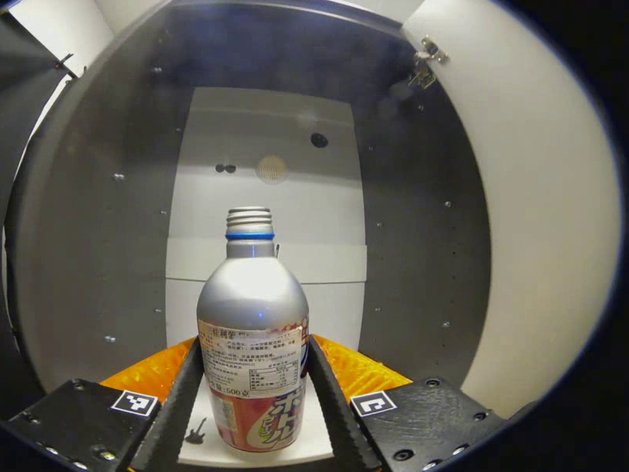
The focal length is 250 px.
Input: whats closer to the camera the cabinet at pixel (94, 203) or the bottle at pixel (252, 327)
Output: The bottle
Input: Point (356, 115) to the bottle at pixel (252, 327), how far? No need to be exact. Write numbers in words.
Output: Fifty-one centimetres
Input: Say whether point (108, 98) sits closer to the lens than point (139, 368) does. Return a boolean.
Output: False
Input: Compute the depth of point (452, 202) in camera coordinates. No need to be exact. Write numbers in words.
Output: Twenty-five centimetres
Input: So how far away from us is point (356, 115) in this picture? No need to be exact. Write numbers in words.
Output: Forty-seven centimetres
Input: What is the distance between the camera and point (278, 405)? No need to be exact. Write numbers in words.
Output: Ten centimetres
